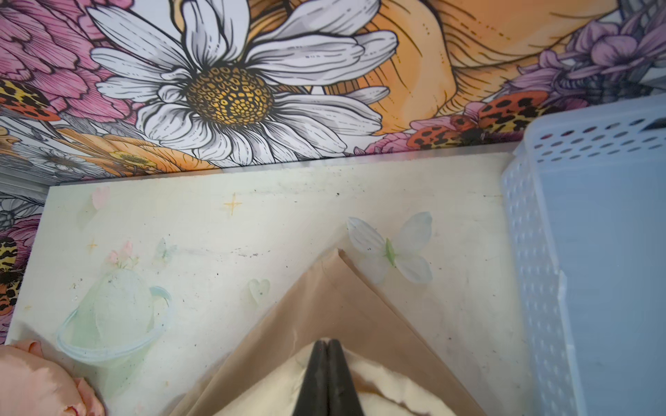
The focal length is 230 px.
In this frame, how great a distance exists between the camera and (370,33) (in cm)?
16.9

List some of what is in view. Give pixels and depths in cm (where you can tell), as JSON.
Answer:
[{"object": "light blue perforated basket", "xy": [595, 252], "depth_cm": 23.0}, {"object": "cloth", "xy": [324, 299]}]

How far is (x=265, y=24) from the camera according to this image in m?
0.17

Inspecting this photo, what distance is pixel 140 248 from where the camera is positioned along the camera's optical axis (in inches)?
16.43

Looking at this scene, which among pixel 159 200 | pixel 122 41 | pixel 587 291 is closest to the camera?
pixel 122 41

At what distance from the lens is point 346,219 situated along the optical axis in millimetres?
314

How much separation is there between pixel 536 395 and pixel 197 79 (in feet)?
1.40

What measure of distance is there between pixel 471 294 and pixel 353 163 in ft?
0.68

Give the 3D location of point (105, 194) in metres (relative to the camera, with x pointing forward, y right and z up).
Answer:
(0.476, -0.451, 0.049)

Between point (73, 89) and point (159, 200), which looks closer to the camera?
point (73, 89)

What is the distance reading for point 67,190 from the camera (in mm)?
519

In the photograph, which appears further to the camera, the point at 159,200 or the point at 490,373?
the point at 159,200

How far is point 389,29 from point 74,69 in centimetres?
28.5

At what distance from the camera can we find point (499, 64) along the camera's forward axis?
188 mm

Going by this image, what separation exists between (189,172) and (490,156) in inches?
18.89

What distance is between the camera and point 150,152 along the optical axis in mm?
377

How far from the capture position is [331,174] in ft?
1.09

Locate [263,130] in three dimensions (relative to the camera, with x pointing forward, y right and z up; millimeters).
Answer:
(295, -80, 106)
